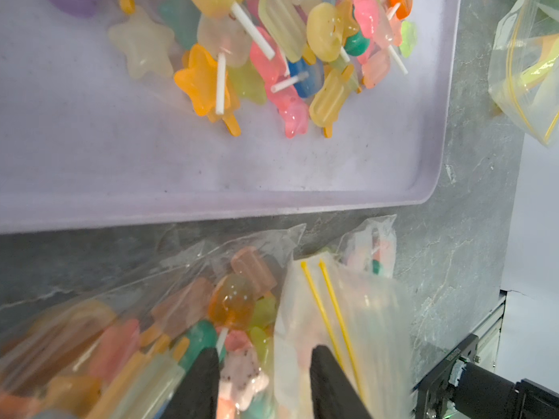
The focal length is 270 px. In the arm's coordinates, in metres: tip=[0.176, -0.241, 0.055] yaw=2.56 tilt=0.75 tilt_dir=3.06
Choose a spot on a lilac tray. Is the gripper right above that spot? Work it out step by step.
Lilac tray: pixel (23, 138)
Where the gripper would land: (218, 328)
Error right in the image ≈ -0.057 m
Error up in the image ≈ 0.072 m
Image right, in the arm's axes = (cos(yaw), sin(yaw)) = (cos(2.56), sin(2.56)) = (-0.836, 0.549)
Image up, in the arm's axes = (-sin(yaw), cos(yaw)) = (-0.549, -0.836)
Move = error right · image right + error up · image up = -0.057 · (-0.836, 0.549) + 0.072 · (-0.549, -0.836) = (0.008, -0.091) m
New position = tip + move = (0.176, -0.241) + (0.008, -0.091) = (0.184, -0.332) m
Distance to move = √(0.008² + (-0.091)²) = 0.091 m
Lined up (within 0.02 m)? 0.091 ≥ 0.02, so no
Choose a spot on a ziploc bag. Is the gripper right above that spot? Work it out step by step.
Ziploc bag: pixel (547, 40)
Where the gripper would land: (218, 328)
Error right in the image ≈ 0.372 m
Error up in the image ≈ 0.188 m
Image right, in the arm's axes = (cos(yaw), sin(yaw)) = (cos(2.56), sin(2.56)) = (-0.836, 0.549)
Image up, in the arm's axes = (-sin(yaw), cos(yaw)) = (-0.549, -0.836)
Move = error right · image right + error up · image up = 0.372 · (-0.836, 0.549) + 0.188 · (-0.549, -0.836) = (-0.414, 0.047) m
New position = tip + move = (0.176, -0.241) + (-0.414, 0.047) = (-0.238, -0.194) m
Distance to move = √((-0.414)² + 0.047²) = 0.417 m
Lined up (within 0.02 m)? 0.417 ≥ 0.02, so no
